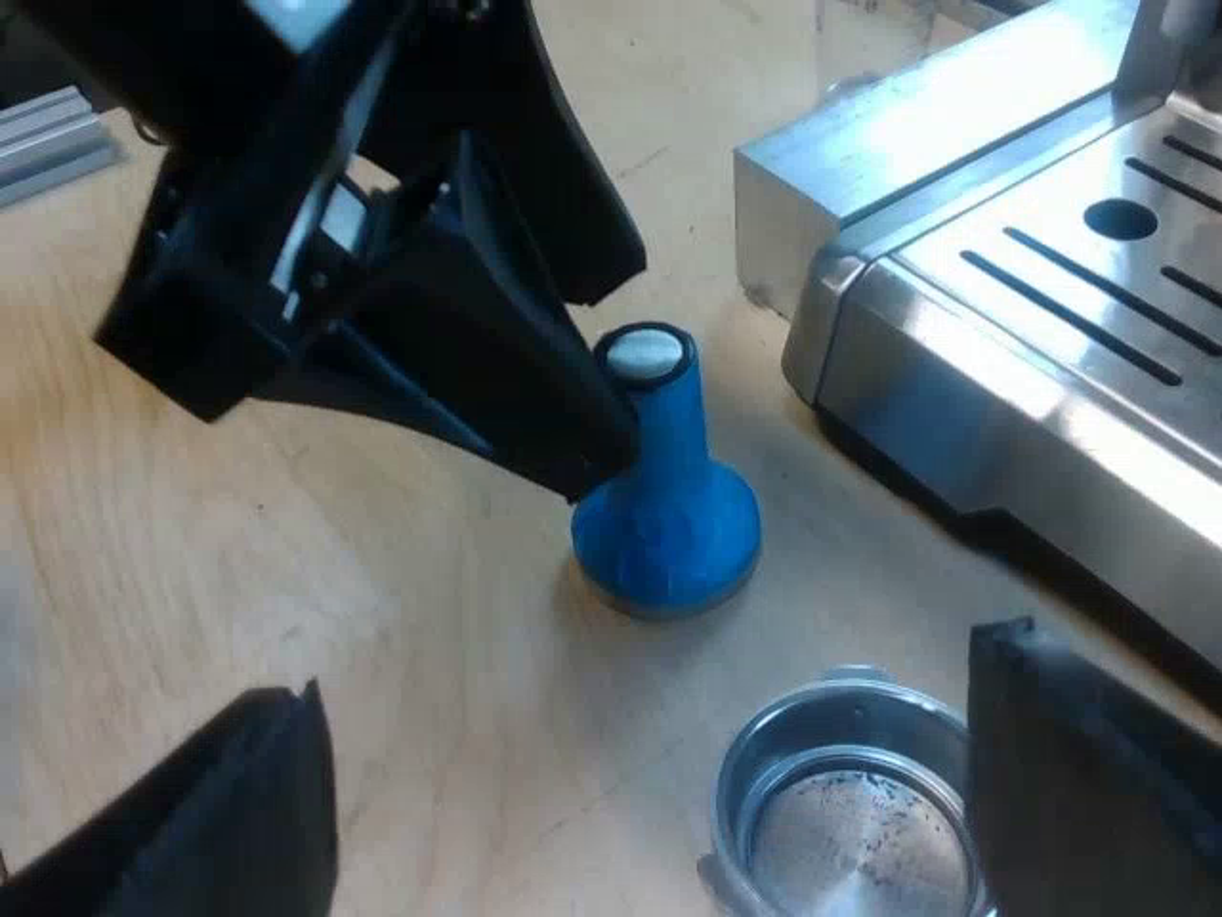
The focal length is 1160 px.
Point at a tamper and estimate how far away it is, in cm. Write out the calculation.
Position in the image: (665, 497)
Edges: (666, 323), (666, 618)
Size in the image = 618 - 323 = 295 px
True size ≈ 7.6 cm
Distance from the camera = focal length * true size / size in the image = 1160 * 7.6 / 295 = 29.9 cm
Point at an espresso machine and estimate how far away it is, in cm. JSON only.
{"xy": [1032, 327], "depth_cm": 28.2}
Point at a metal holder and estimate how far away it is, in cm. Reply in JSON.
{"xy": [850, 803], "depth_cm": 24.4}
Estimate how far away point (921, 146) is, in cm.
35.1
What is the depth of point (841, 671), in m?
0.29
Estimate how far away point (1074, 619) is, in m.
0.29
